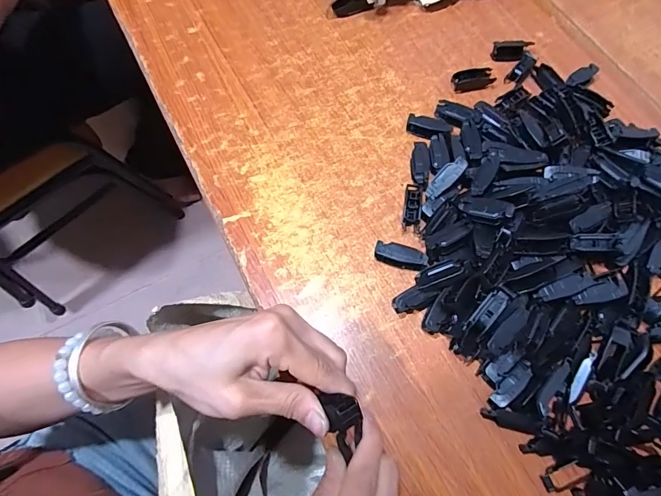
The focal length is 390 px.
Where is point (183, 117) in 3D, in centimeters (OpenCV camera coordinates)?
(-15.6, -14.0, 43.5)

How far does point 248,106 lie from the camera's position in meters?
0.439

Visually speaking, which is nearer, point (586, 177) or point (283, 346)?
point (283, 346)

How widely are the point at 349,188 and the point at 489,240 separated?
5.77 inches

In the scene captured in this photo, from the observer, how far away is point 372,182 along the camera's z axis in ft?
1.306

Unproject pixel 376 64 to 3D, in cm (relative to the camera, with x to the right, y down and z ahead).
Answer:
(5.5, -21.8, 45.9)

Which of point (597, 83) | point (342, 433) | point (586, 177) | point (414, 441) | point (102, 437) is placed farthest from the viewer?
point (597, 83)

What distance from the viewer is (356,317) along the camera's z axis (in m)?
0.347

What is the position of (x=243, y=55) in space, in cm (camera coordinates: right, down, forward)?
(-10.1, -22.6, 46.9)

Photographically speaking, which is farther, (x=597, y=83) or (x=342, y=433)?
(x=597, y=83)

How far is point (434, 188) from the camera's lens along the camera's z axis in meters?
0.369

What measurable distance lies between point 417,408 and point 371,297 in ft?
0.328

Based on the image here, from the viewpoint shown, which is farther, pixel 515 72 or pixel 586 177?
pixel 515 72

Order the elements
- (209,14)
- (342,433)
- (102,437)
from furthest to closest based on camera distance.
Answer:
(209,14) → (102,437) → (342,433)

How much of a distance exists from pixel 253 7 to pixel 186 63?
0.120 metres

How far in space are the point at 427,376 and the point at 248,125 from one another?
31.4 centimetres

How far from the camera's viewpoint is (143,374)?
239 millimetres

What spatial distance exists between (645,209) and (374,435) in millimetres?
322

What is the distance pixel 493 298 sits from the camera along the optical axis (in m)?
0.299

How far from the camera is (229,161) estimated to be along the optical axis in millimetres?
413

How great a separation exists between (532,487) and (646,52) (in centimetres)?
51.6

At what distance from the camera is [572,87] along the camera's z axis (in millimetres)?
418

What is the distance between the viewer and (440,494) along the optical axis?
292 mm
